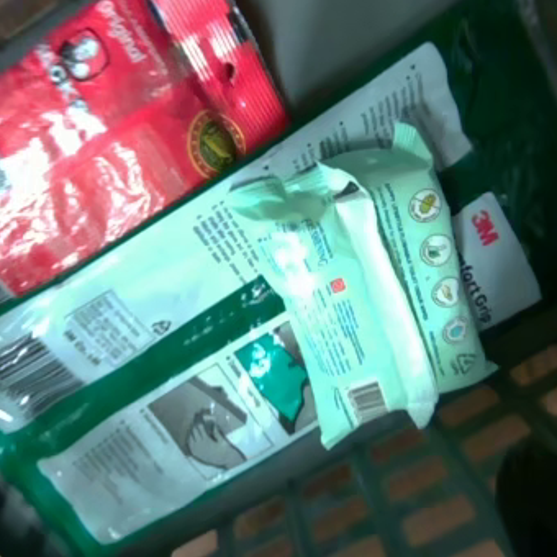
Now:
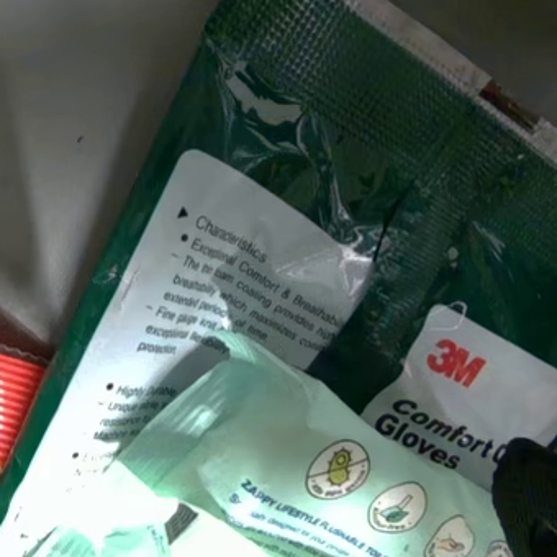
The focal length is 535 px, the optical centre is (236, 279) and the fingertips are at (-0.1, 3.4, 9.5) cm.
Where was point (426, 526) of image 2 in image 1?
[443, 271]
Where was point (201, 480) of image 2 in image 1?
[365, 177]
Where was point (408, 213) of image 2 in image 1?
[497, 140]
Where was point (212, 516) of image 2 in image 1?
[365, 192]
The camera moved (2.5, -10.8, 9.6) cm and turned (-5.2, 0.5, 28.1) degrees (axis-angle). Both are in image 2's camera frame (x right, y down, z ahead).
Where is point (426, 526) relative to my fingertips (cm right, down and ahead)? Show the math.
Same point in image 1: (443, 271)
Lens distortion: small
With the camera's turn undone = (443, 271) rotated by (5.2, -0.5, -28.1) degrees = (400, 127)
Shift in y = 127 − 526 = -399 px
Pixels from centre = 127 − 279 = -152 px
Depth = (focal length × move down − pixels from centre × move ahead) ÷ shift = (535 × (-10.8) − (-152) × 9.6) ÷ (-399) = (-5778 − (-1459.2)) ÷ (-399) = -4318.8 ÷ (-399) = 10.8 cm
Right of the camera = (x − centre x) × depth ÷ focal length = (426 − 236) × 10.8 ÷ 535 = 3.8 cm
Down from the camera = (y − centre y) × depth ÷ focal length = (526 − 279) × 10.8 ÷ 535 = 5.0 cm
Offset = (right, down, depth) − fingertips = (3.8, 5.0, 10.8) − (-0.1, 3.4, 9.5) = (3.9, 1.6, 1.3) cm
Between the fingers? no
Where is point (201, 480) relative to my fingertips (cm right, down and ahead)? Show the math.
Same point in image 1: (365, 177)
Lens distortion: small
With the camera's turn undone = (365, 177) rotated by (5.2, -0.5, -28.1) degrees = (287, 78)
Shift in y = 78 − 480 = -402 px
Pixels from centre = 78 − 279 = -201 px
Depth = (focal length × move down − pixels from centre × move ahead) ÷ shift = (535 × (-10.8) − (-201) × 9.6) ÷ (-402) = (-5778 − (-1929.6)) ÷ (-402) = -3848.4 ÷ (-402) = 9.6 cm
Right of the camera = (x − centre x) × depth ÷ focal length = (201 − 236) × 9.6 ÷ 535 = -0.6 cm
Down from the camera = (y − centre y) × depth ÷ focal length = (480 − 279) × 9.6 ÷ 535 = 3.6 cm
Offset = (right, down, depth) − fingertips = (-0.6, 3.6, 9.6) − (-0.1, 3.4, 9.5) = (-0.5, 0.2, 0.1) cm
Between the fingers? yes
